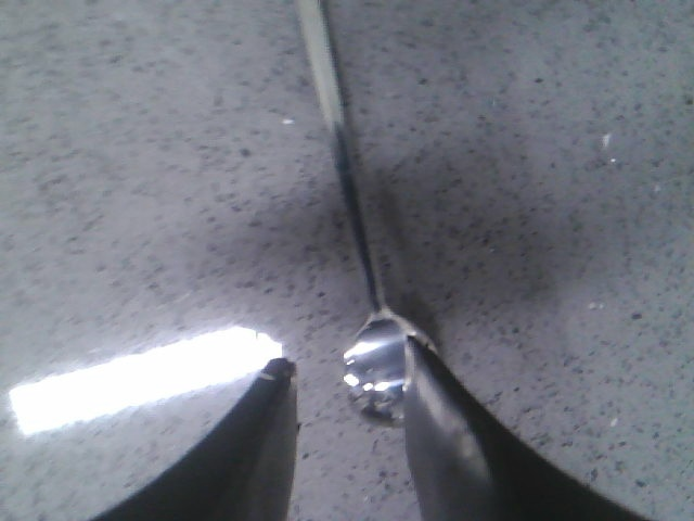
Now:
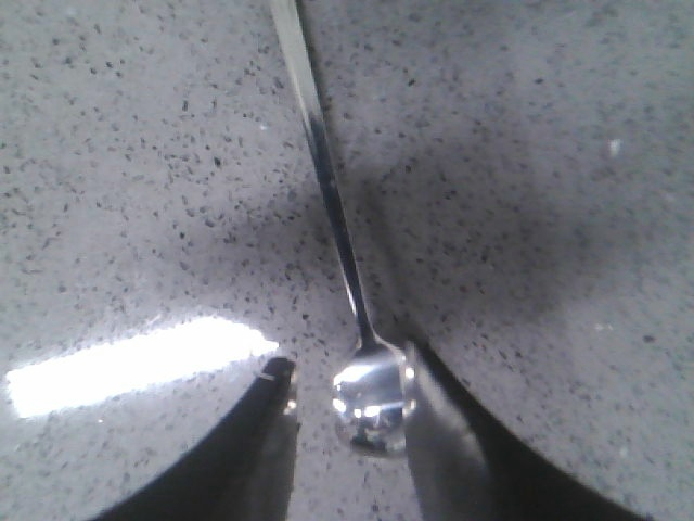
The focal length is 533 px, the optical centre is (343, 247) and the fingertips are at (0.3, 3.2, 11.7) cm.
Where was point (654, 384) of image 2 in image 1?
[642, 358]
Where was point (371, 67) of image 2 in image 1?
[386, 68]
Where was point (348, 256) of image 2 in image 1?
[361, 239]
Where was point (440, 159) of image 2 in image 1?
[448, 150]
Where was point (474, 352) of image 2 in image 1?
[475, 328]
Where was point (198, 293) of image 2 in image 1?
[224, 273]
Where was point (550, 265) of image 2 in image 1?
[546, 248]
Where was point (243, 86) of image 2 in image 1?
[271, 83]
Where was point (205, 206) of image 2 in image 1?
[232, 193]
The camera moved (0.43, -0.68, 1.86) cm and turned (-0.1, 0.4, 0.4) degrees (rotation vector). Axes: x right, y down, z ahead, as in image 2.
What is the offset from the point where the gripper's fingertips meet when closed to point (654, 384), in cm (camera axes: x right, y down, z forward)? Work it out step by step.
In image 1: (642, 358)
Lens distortion: small
Without the rotation = (642, 358) rotated by (0.1, -0.4, -0.4) degrees = (638, 355)
Parallax in y = 355 − 384 = -29 px
Pixels from centre = 355 − 247 = 108 px
Depth = (focal length × move down − pixels from centre × move ahead) ÷ parallax = (533 × (-0.68) − 108 × 1.86) ÷ (-29) = (-362.44 − 200.88) ÷ (-29) = -563.32 ÷ (-29) = 19.4 cm
Right of the camera = (x − centre x) × depth ÷ focal length = (654 − 343) × 19.4 ÷ 533 = 11.3 cm
Down from the camera = (y − centre y) × depth ÷ focal length = (384 − 247) × 19.4 ÷ 533 = 5.0 cm
Offset = (right, down, depth) − fingertips = (11.3, 5.0, 19.4) − (0.3, 3.2, 11.7) = (11.0, 1.8, 7.7) cm
Between the fingers? no
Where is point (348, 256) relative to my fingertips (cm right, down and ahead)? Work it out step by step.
In image 1: (361, 239)
Lens distortion: small
Without the rotation = (361, 239) rotated by (0.1, -0.4, -0.4) degrees = (357, 238)
Parallax in y = 238 − 256 = -18 px
Pixels from centre = 238 − 247 = -9 px
Depth = (focal length × move down − pixels from centre × move ahead) ÷ parallax = (533 × (-0.68) − (-9) × 1.86) ÷ (-18) = (-362.44 − (-16.74)) ÷ (-18) = -345.7 ÷ (-18) = 19.2 cm
Right of the camera = (x − centre x) × depth ÷ focal length = (348 − 343) × 19.2 ÷ 533 = 0.2 cm
Down from the camera = (y − centre y) × depth ÷ focal length = (256 − 247) × 19.2 ÷ 533 = 0.3 cm
Offset = (right, down, depth) − fingertips = (0.2, 0.3, 19.2) − (0.3, 3.2, 11.7) = (-0.1, -2.9, 7.5) cm
Between the fingers? no
